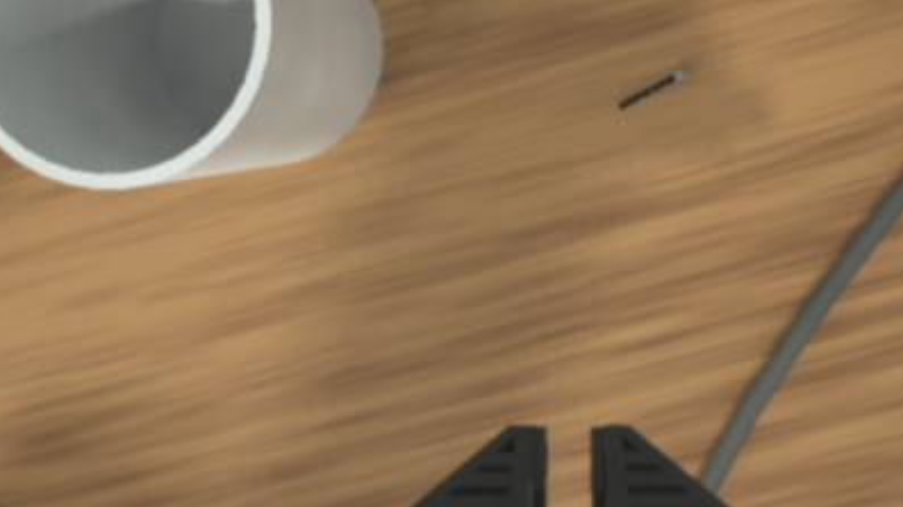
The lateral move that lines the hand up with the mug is 0.122 m to the left.
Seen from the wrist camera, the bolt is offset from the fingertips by 0.025 m to the right.
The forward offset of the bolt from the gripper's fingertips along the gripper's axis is 0.121 m.
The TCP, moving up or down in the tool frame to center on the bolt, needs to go 0.035 m up.
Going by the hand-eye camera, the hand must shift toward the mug up.
